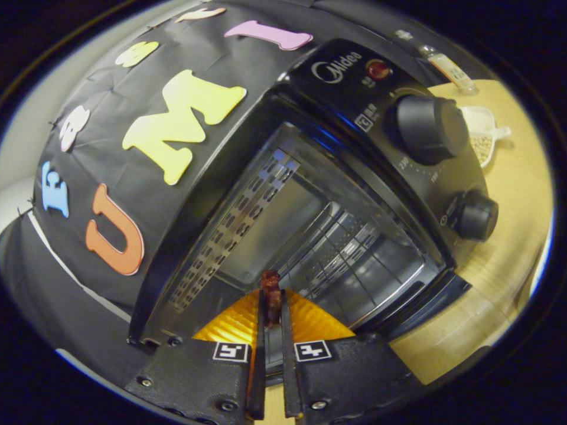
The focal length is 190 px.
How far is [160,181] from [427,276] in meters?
0.580

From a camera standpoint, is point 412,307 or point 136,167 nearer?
point 412,307

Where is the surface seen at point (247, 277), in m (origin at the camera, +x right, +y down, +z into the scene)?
(-0.066, 0.142, 0.336)

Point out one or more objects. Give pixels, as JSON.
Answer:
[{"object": "large round knob", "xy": [430, 128]}, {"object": "smaller knob", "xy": [475, 215]}, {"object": "wire rack", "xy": [344, 248]}, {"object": "perforated metal side wall", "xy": [232, 230]}, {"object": "pale wooden table", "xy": [516, 195]}, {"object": "small white scoop-shaped dish", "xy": [484, 139]}]

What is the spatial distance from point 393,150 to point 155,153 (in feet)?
1.852

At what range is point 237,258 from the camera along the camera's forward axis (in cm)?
32.9

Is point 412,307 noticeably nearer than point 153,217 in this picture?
Yes

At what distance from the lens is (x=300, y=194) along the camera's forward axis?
12.63 inches

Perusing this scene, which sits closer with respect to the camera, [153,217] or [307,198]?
[307,198]

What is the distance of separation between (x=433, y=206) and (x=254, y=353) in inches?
4.57

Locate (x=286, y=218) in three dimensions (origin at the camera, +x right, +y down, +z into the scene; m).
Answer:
(0.006, 0.011, 0.326)

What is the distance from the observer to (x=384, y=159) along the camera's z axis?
2.60 inches

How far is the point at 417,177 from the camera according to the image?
0.068 metres

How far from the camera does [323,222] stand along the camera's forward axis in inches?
11.74

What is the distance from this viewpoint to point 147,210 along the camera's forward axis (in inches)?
17.41

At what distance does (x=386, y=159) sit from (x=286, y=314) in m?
0.106

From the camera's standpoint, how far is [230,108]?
0.419 meters

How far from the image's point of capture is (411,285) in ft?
0.376
